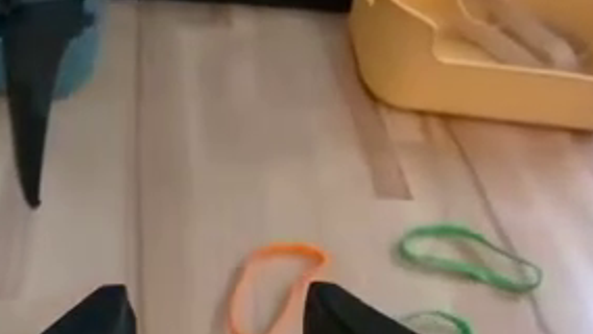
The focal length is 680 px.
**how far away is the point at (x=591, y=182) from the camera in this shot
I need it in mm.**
475 mm from the camera.

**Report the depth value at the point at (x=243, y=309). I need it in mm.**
Around 338 mm.

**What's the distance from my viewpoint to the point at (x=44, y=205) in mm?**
Approximately 353 mm.

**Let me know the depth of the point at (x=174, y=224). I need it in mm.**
I'd estimate 367 mm.

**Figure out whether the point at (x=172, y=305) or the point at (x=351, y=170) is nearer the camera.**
The point at (x=172, y=305) is nearer the lens.

